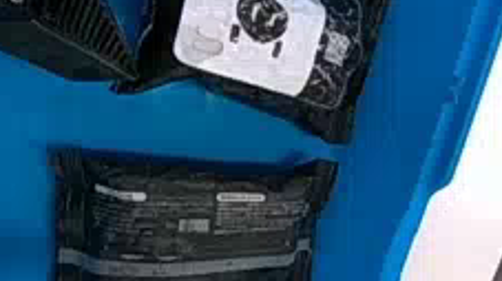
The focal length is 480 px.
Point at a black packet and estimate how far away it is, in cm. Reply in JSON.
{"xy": [268, 32], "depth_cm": 19.8}
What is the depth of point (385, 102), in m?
0.265
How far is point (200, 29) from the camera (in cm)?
18.4
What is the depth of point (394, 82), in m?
0.260
